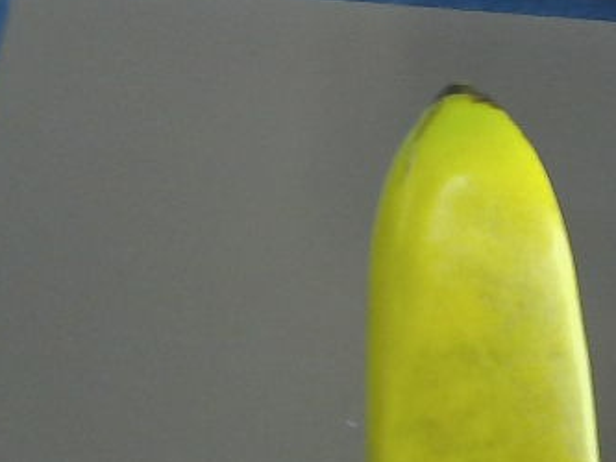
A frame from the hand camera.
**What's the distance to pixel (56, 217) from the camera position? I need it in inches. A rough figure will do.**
16 in

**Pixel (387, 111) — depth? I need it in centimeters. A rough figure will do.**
36 cm

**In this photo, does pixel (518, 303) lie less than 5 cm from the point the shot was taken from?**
nope

